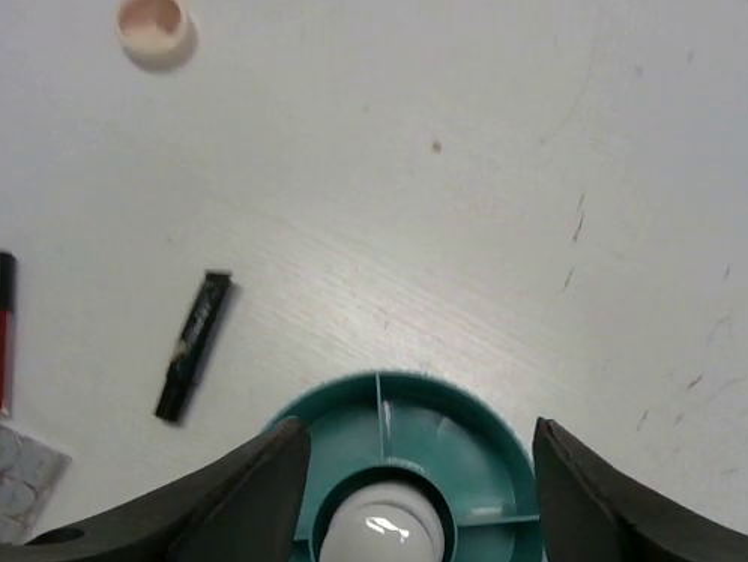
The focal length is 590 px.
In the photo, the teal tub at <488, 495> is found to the right of the gripper.
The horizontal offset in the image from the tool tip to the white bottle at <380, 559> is 1.3 cm left.
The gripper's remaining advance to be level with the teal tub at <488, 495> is 7.6 cm.
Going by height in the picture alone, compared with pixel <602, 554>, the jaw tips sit higher.
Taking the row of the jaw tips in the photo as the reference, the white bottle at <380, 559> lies below it.
